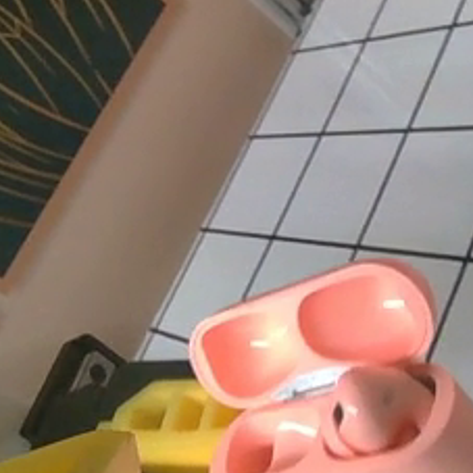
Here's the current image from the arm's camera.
<question>If one were laid flat on top of the other, which could completely hide the other from above, the tiny pink stemmed plastic earbud seen at 382,403 or the salmon-pink charging case seen at 280,357?</question>
<answer>The salmon-pink charging case.</answer>
<question>Which would take less wrapping paper to cover completely, the tiny pink stemmed plastic earbud seen at 382,403 or the salmon-pink charging case seen at 280,357?</question>
<answer>The tiny pink stemmed plastic earbud.</answer>
